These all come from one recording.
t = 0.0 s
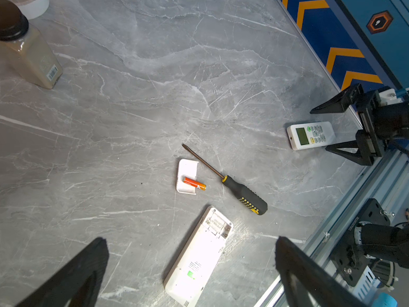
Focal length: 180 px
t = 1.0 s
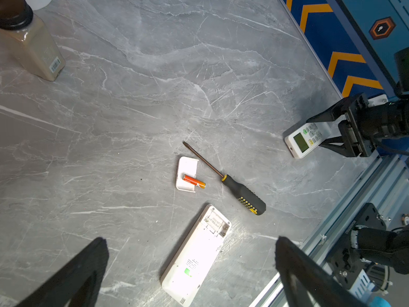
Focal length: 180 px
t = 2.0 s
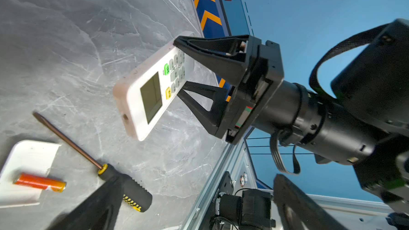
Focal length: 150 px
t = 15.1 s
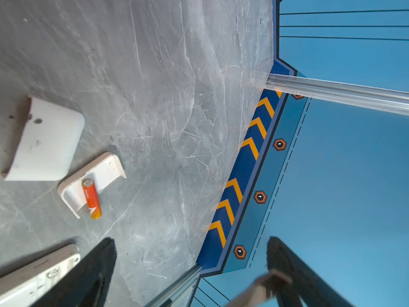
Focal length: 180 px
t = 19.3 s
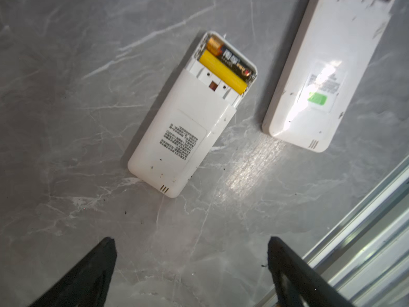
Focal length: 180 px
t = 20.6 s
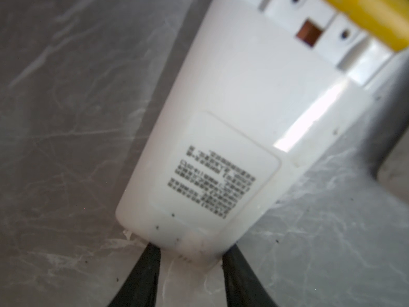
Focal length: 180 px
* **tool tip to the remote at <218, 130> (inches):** 2.6
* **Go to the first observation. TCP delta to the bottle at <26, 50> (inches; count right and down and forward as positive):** [-8.0, -3.6, 7.4]
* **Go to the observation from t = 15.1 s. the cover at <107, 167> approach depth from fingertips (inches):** 3.6
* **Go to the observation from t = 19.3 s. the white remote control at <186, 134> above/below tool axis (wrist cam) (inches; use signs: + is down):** -1.2
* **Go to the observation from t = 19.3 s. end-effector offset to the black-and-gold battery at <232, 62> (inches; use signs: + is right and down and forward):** [1.3, -3.2, 3.5]
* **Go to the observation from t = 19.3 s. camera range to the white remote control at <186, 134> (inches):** 5.8
